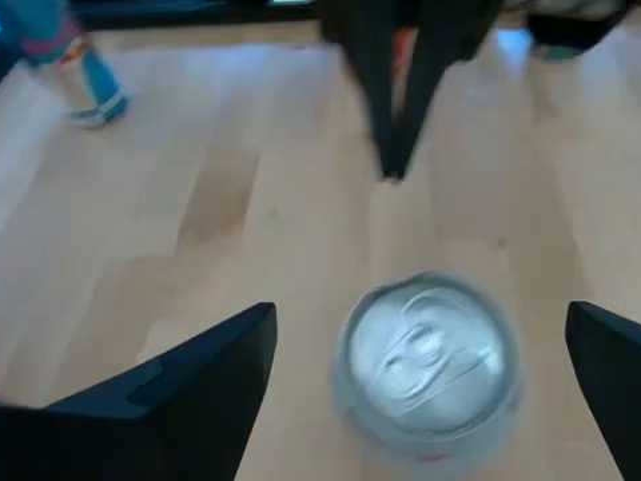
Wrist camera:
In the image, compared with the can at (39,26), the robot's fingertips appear lower.
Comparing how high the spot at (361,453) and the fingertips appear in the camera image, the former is lower.
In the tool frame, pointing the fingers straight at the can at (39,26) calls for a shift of 25.8 cm to the left and 10.0 cm up.
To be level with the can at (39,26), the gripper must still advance 25.5 cm.
